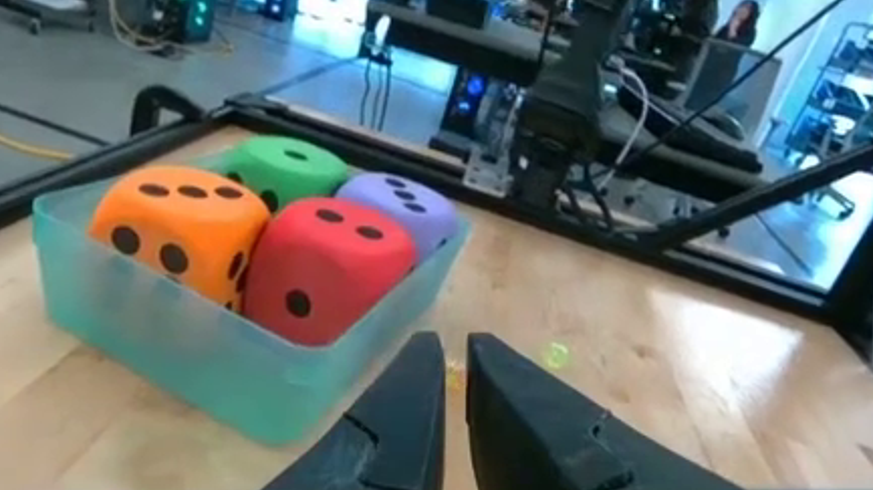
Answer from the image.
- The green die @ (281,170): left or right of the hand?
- left
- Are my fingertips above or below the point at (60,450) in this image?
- above
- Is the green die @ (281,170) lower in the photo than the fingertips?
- nope
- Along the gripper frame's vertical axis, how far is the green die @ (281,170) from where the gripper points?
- 51 mm down
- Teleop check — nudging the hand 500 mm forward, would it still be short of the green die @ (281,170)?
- nope
